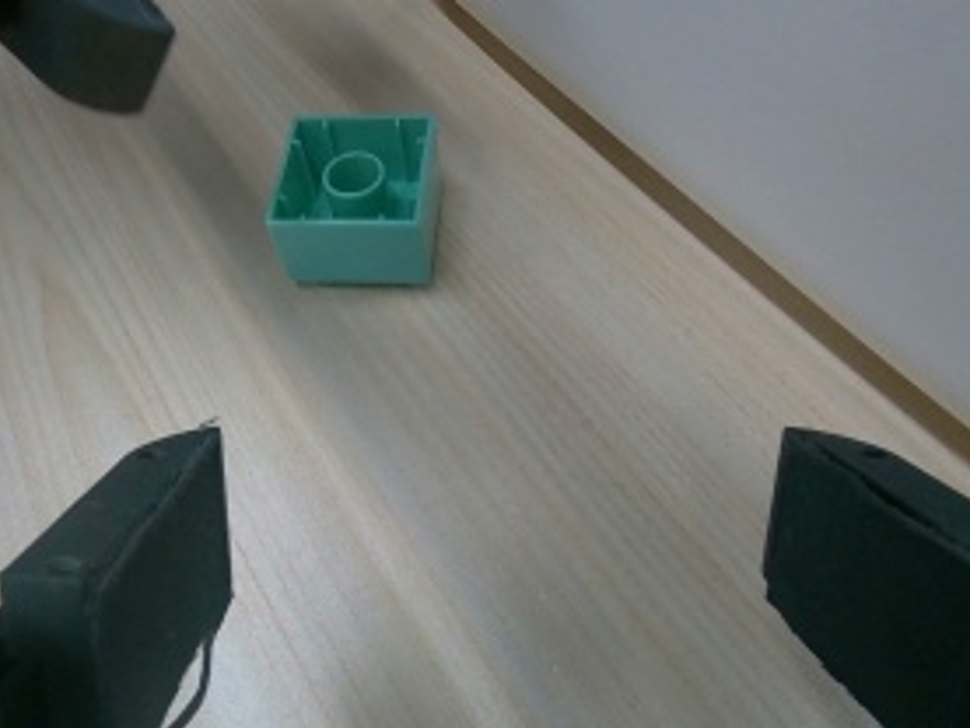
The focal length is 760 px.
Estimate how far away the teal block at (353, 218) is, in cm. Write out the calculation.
Actual size ≈ 3.6 cm
Edges: (353, 117), (353, 281)
Size in the image = 281 - 117 = 164 px
Distance from the camera = focal length * actual size / size in the image = 760 * 3.6 / 164 = 16.7 cm
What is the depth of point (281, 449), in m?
0.154
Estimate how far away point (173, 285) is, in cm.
17.8
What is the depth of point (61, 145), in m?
0.206
